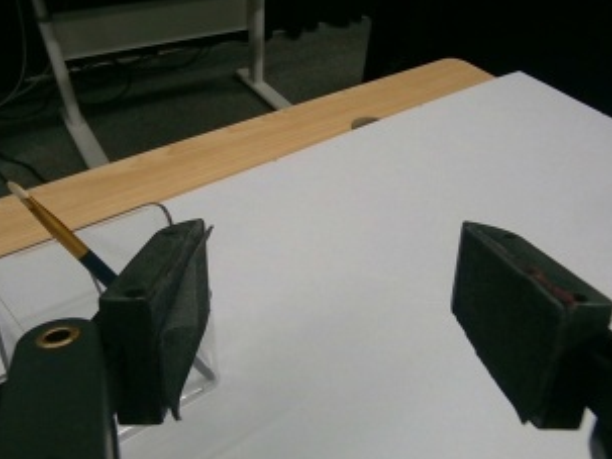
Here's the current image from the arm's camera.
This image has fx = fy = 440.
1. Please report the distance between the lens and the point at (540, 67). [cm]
about 92.3cm
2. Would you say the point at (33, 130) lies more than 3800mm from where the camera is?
no
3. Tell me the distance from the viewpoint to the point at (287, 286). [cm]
about 32.0cm
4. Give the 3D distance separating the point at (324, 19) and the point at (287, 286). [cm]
about 239.0cm
